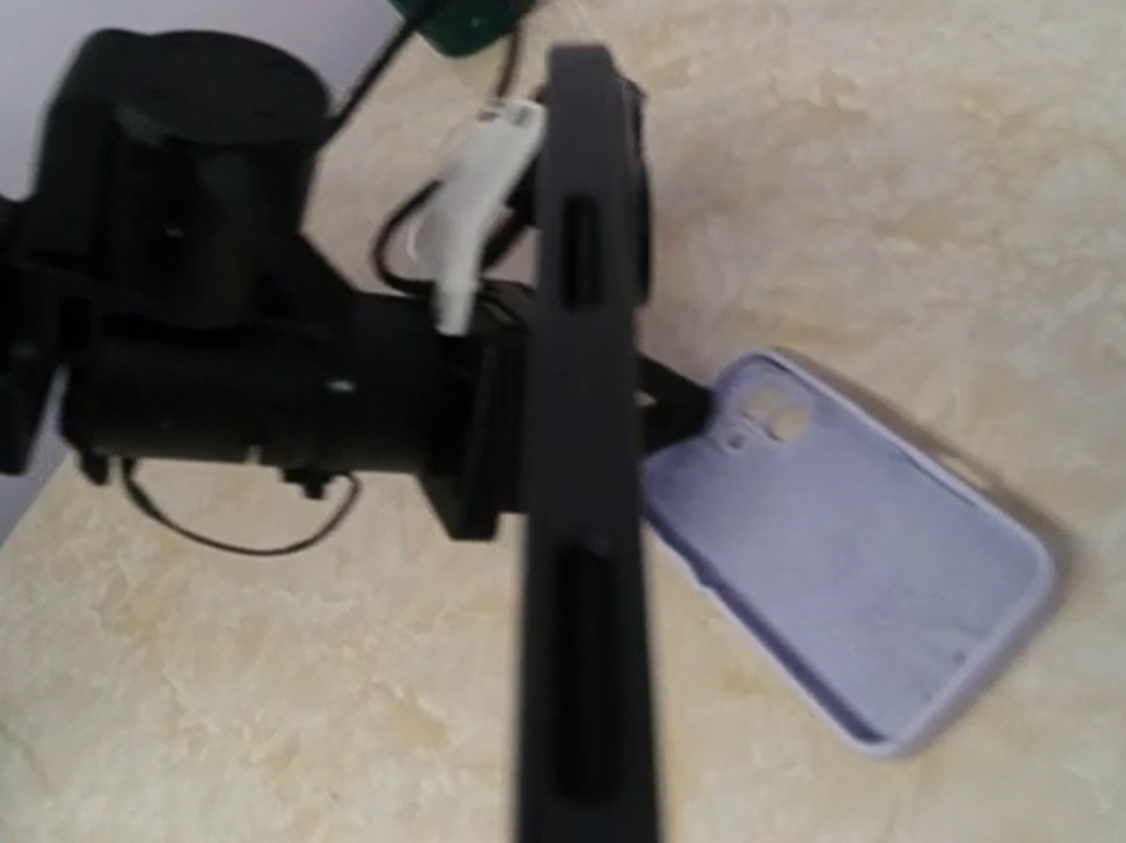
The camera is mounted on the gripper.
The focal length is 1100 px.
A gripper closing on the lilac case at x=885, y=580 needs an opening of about 7.7 cm.
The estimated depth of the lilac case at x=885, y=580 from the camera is 31.3 cm.
